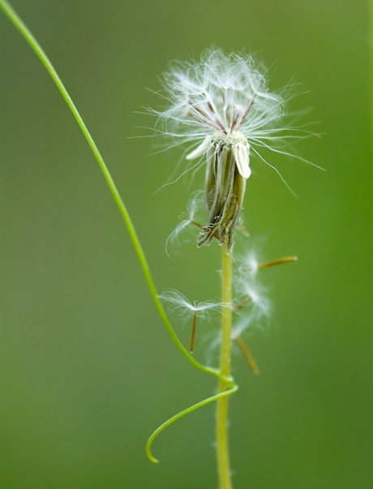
**Compute the real length of the curled stem tip seen at column 186, row 412.**
0.4 inches

**how wide would u say the dried flower head seen at column 221, row 128 is**
0.6 inches

**Between the stray seed on stem seen at column 278, row 262 and the dried flower head seen at column 221, row 128, how far is it?**
0.6 inches

